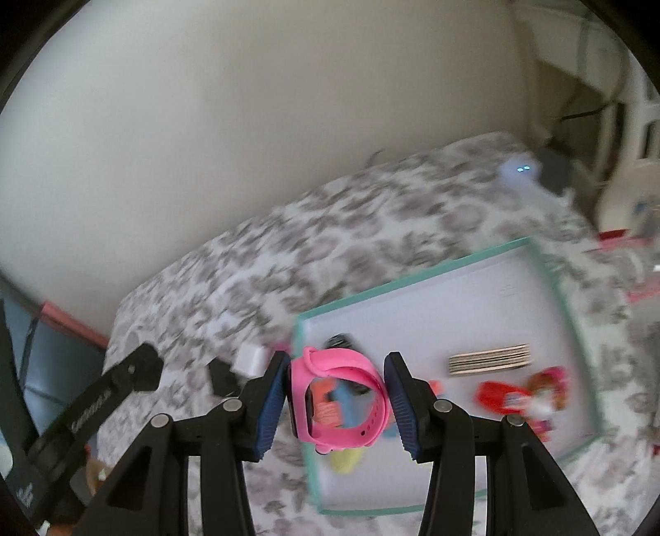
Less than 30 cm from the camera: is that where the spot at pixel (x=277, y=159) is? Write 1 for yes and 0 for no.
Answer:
0
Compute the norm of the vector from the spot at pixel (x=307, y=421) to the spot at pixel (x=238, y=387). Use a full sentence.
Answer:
The estimated distance from the spot at pixel (x=238, y=387) to the spot at pixel (x=307, y=421) is 24.4 cm.
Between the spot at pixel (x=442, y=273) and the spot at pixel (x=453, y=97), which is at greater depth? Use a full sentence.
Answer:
Between the spot at pixel (x=442, y=273) and the spot at pixel (x=453, y=97), the one lying at greater depth is the spot at pixel (x=453, y=97).
